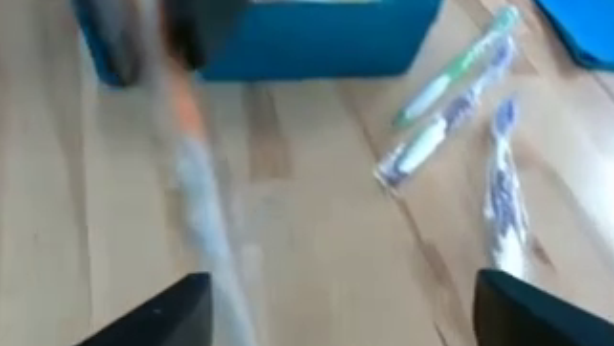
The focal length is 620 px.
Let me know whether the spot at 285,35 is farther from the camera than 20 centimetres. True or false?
true
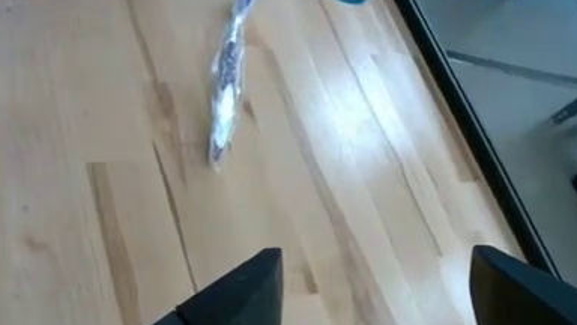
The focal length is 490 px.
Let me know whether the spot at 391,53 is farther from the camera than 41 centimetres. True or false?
true
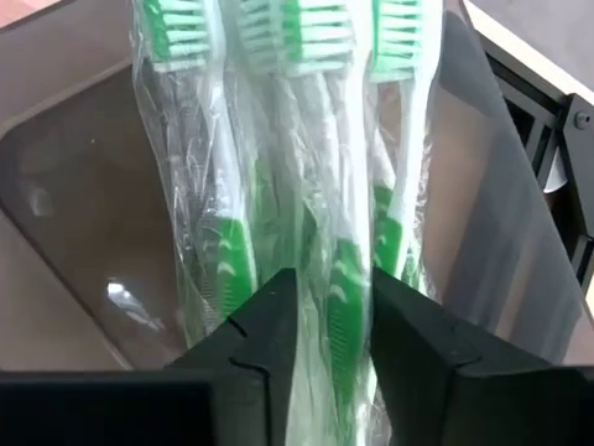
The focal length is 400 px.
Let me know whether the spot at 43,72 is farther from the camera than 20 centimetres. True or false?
false
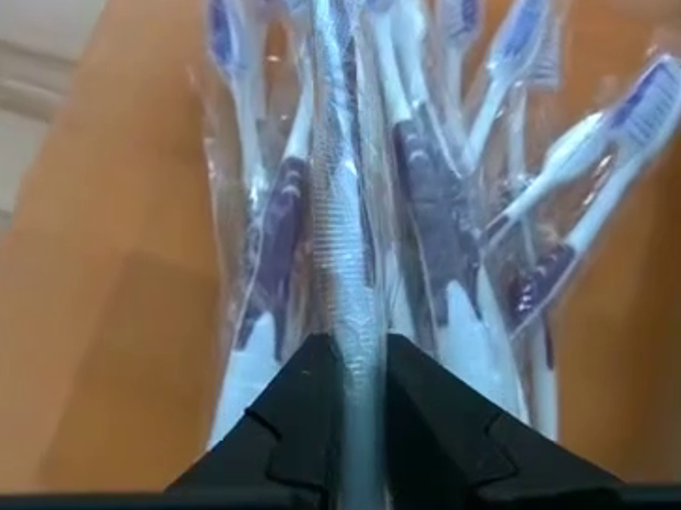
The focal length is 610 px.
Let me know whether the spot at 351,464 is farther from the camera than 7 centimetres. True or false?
true
